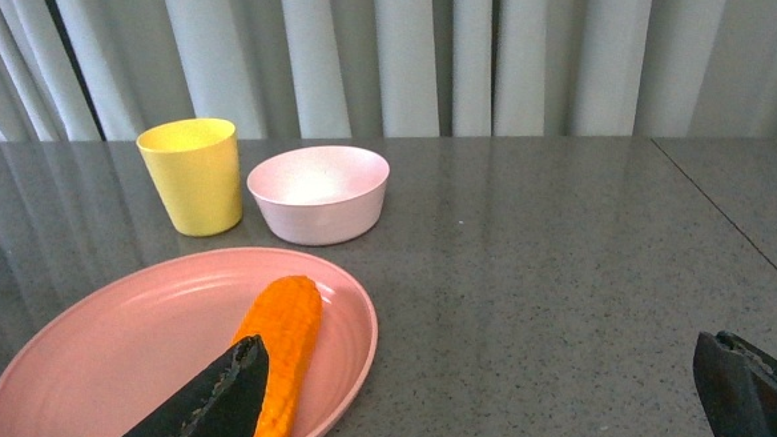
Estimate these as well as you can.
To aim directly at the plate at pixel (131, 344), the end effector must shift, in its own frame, down.
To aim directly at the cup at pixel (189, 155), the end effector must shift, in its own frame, down.
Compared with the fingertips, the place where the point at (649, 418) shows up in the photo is lower.
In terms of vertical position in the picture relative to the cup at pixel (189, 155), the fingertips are further down.
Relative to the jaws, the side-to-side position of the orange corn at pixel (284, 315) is 0.088 meters left.
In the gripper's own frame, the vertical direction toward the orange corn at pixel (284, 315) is down.
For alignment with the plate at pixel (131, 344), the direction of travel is left.
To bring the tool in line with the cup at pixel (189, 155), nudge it left.
